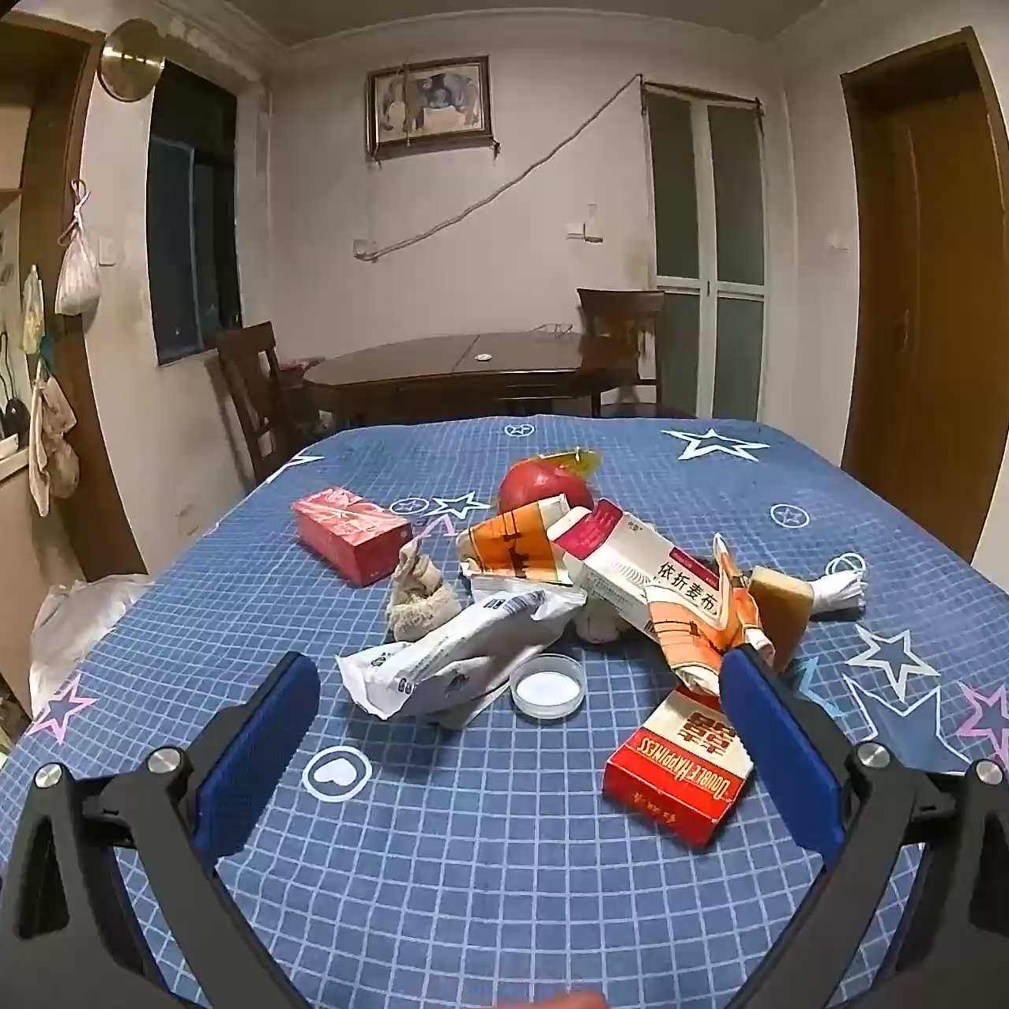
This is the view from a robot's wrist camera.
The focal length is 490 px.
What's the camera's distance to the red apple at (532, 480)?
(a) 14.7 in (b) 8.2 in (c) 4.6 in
a
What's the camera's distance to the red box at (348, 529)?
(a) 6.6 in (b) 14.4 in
b
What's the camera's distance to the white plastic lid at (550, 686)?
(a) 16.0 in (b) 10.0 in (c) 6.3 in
b
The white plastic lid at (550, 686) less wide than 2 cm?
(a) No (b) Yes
a
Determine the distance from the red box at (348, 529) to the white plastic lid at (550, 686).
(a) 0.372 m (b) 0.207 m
b
